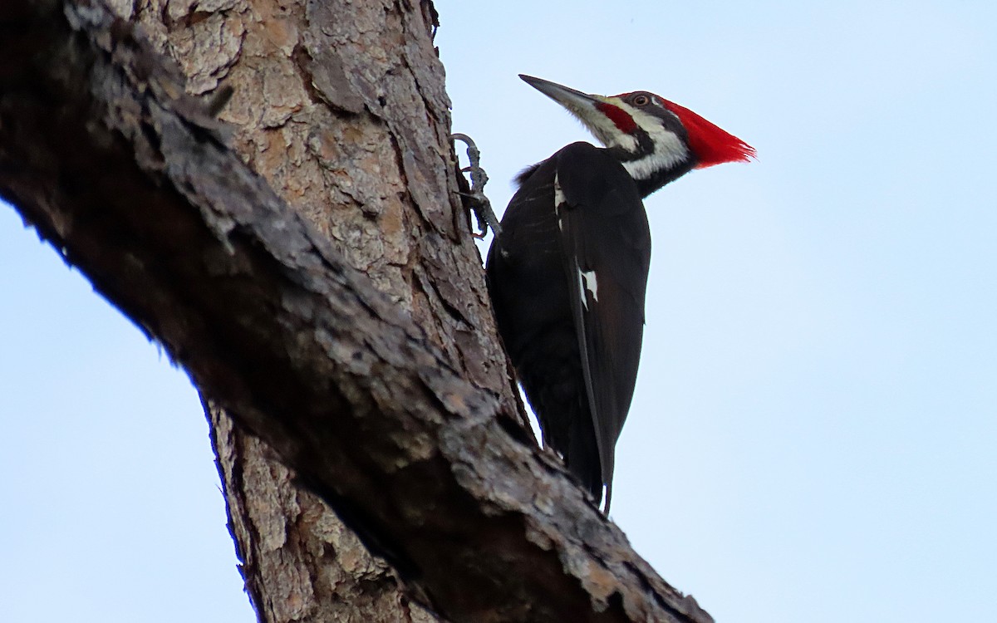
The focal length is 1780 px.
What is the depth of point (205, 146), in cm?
75.2
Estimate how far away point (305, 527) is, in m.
0.91
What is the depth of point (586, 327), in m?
1.21
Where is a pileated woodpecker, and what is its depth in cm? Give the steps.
Position in the image: (591, 266)
Edges: (552, 445), (627, 93)
Size in pixels = √((627 − 552)² + (445 − 93)²) = 360 px
True size ≈ 25.0 cm
Distance = focal length × true size / size in pixels = 1780 × 25.0 / 360 = 123.6 cm
